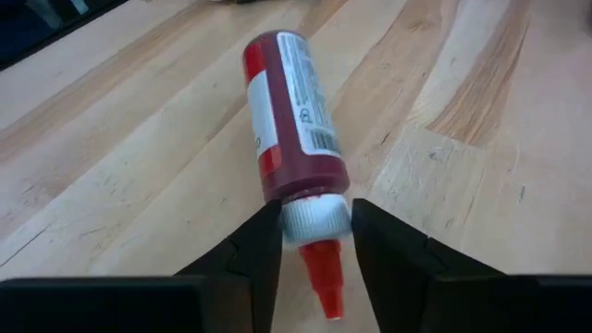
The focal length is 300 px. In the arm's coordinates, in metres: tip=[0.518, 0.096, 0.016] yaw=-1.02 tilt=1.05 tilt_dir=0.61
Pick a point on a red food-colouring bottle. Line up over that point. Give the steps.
Red food-colouring bottle: at (287, 120)
Where the gripper would land: (324, 218)
Error right in the picture ≈ -0.011 m
Error up in the picture ≈ 0.027 m
Picture right, in the arm's axes = (cos(yaw), sin(yaw)) = (cos(-1.02), sin(-1.02)) = (0.523, -0.852)
Picture up, in the arm's axes = (-sin(yaw), cos(yaw)) = (0.852, 0.523)
Move = error right × picture right + error up × picture up = -0.011 × (0.523, -0.852) + 0.027 × (0.852, 0.523) = (0.017, 0.023) m
Goal = tip + move = (0.518, 0.096) + (0.017, 0.023) = (0.535, 0.119) m
Length of the move = √(0.017² + 0.023²) = 0.029 m
Lined up before the move (within 0.02 m)? 0.029 ≥ 0.02, so no
